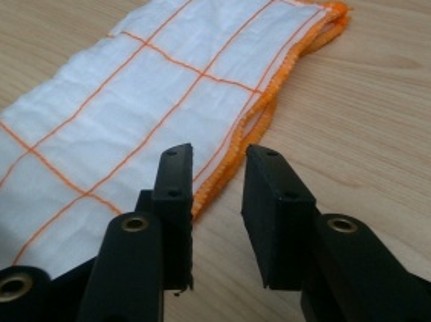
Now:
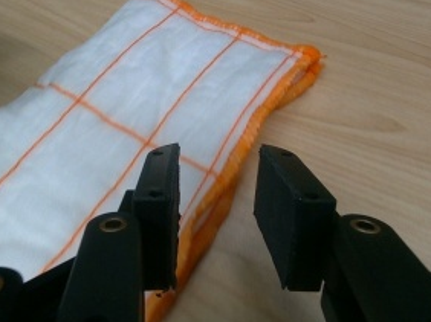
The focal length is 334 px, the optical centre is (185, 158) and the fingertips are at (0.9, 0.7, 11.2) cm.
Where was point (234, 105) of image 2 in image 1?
[274, 43]
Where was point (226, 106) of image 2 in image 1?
[268, 44]
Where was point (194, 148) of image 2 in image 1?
[242, 75]
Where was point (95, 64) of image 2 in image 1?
[158, 17]
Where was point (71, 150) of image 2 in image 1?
[142, 78]
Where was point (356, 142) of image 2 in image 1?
[378, 76]
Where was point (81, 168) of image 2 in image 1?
[151, 91]
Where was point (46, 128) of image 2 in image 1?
[122, 63]
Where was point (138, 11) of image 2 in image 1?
out of view
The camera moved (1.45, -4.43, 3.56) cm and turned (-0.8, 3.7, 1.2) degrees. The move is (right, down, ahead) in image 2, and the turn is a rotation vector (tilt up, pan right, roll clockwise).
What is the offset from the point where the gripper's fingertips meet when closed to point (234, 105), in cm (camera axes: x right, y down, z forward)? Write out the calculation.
Same point in image 1: (274, 43)
Lens distortion: small
With the camera's turn undone = (274, 43) rotated by (0.8, -3.7, -1.2) degrees = (249, 38)
Disparity in y = 38 - 105 = -67 px
Pixels from centre = 38 - 158 = -120 px
Depth = (focal length * move down - pixels from centre * move ahead) / disparity = (334 * (-4.43) - (-120) * 3.56) / (-67) = (-1479.62 - (-427.2)) / (-67) = -1052.42 / (-67) = 15.7 cm
Right of the camera = (x - centre x) * depth / focal length = (234 - 185) * 15.7 / 334 = 2.3 cm
Down from the camera = (y - centre y) * depth / focal length = (105 - 158) * 15.7 / 334 = -2.5 cm
From the fingertips = (right, down, depth) - fingertips = (2.3, -2.5, 15.7) - (0.9, 0.7, 11.2) = (1.4, -3.2, 4.5) cm
If I closed now, would that point be between the fingertips? no
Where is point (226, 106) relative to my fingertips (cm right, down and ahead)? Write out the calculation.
Same point in image 1: (268, 44)
Lens distortion: small
With the camera's turn undone = (268, 44) rotated by (0.8, -3.7, -1.2) degrees = (243, 39)
Disparity in y = 39 - 106 = -67 px
Pixels from centre = 39 - 158 = -119 px
Depth = (focal length * move down - pixels from centre * move ahead) / disparity = (334 * (-4.43) - (-119) * 3.56) / (-67) = (-1479.62 - (-423.64)) / (-67) = -1055.98 / (-67) = 15.8 cm
Right of the camera = (x - centre x) * depth / focal length = (226 - 185) * 15.8 / 334 = 1.9 cm
Down from the camera = (y - centre y) * depth / focal length = (106 - 158) * 15.8 / 334 = -2.5 cm
From the fingertips = (right, down, depth) - fingertips = (1.9, -2.5, 15.8) - (0.9, 0.7, 11.2) = (1.0, -3.2, 4.6) cm
If I closed now, would that point be between the fingertips? no
